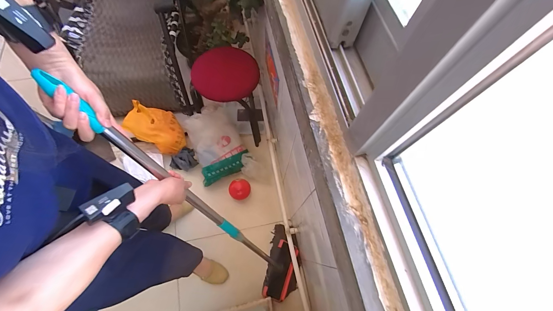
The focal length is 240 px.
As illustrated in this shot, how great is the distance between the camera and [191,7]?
1.236 meters

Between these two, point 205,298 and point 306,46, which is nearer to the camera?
point 306,46

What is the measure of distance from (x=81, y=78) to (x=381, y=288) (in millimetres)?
502

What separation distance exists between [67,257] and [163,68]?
1.000 metres

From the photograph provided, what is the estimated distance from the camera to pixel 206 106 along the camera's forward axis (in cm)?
140.5

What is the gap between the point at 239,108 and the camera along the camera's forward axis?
57.04 inches

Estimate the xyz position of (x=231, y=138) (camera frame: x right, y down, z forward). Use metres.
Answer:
(-0.236, -0.088, 1.240)

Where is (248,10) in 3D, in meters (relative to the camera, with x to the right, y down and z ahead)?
(-0.105, -0.550, 0.895)

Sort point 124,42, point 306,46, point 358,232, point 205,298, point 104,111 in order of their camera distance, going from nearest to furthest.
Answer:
point 358,232
point 306,46
point 104,111
point 124,42
point 205,298

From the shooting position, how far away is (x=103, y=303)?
0.528m

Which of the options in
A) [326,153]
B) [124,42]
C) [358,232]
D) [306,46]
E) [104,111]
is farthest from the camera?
[124,42]

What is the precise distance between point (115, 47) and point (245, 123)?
2.425 ft

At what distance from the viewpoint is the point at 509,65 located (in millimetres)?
121

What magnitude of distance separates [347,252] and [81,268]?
342 millimetres

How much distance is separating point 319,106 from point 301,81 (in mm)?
45

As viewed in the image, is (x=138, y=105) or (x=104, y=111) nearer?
(x=104, y=111)

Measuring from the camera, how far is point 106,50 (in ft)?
3.802

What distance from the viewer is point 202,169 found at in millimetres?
1204

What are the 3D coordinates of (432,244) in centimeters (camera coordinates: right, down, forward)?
(15.1, 8.6, 22.9)

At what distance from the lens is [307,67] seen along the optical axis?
33.9 centimetres

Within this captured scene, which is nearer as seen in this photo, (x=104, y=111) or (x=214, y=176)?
(x=104, y=111)

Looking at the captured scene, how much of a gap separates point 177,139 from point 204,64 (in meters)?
0.434

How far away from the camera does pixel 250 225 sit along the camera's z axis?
1230 millimetres
